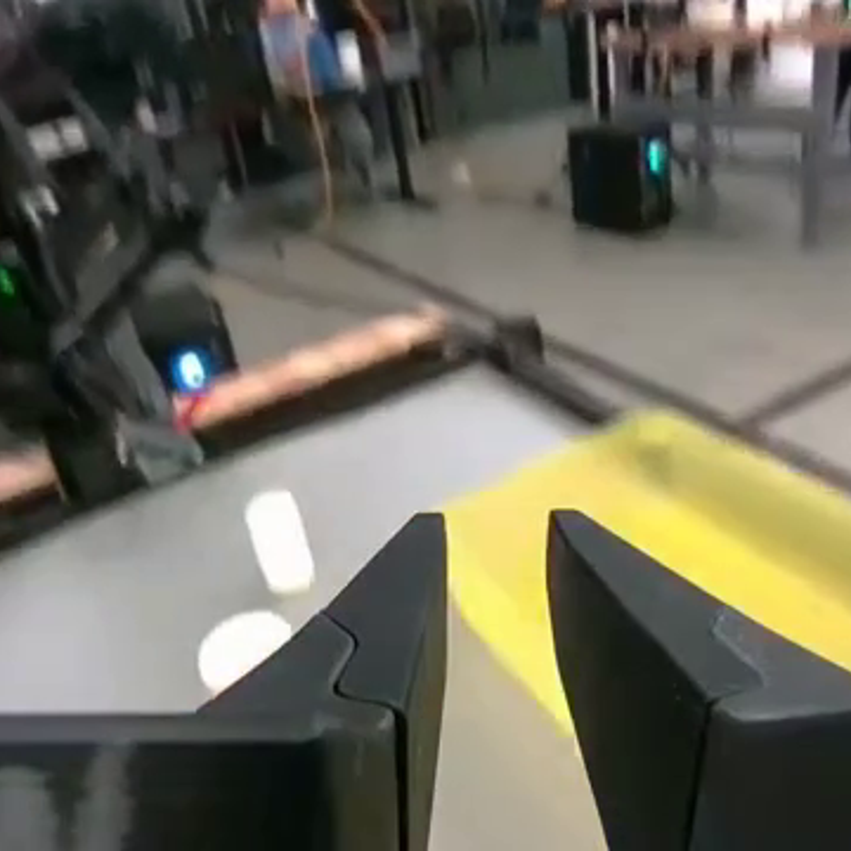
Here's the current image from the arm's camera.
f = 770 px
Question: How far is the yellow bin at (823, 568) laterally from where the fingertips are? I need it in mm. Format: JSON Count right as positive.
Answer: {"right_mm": 209}

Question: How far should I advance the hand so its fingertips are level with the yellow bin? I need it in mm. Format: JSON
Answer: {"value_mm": 281}

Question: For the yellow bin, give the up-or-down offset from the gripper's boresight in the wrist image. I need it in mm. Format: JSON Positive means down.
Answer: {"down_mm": 175}

